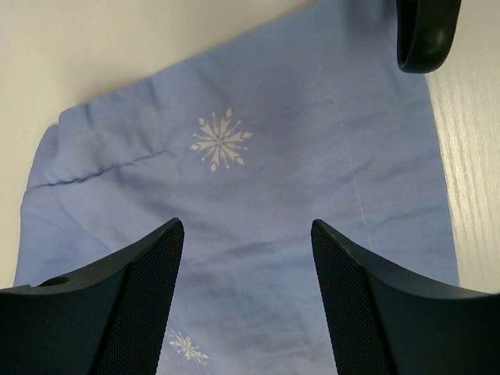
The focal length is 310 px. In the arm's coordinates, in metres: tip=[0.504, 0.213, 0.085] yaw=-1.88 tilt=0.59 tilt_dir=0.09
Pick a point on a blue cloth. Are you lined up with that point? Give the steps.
Blue cloth: at (292, 125)
Spot straight below the gripper: (271, 183)
Offset right in the picture: about 0.013 m
Offset up in the picture: about 0.040 m
Picture right, in the arm's axes = (cos(yaw), sin(yaw)) = (cos(-1.88), sin(-1.88)) = (-0.304, -0.953)
Picture up, in the arm's axes = (-sin(yaw), cos(yaw)) = (0.953, -0.304)
Move = offset right * picture right + offset up * picture up = 0.013 * (-0.304, -0.953) + 0.040 * (0.953, -0.304) = (0.034, -0.025) m
Goal = tip + move = (0.504, 0.213) + (0.034, -0.025) = (0.538, 0.188) m
Length of the move = sqrt(0.034^2 + (-0.025)^2) = 0.042 m
Lined up (within 0.02 m)? 0.042 >= 0.02, so no
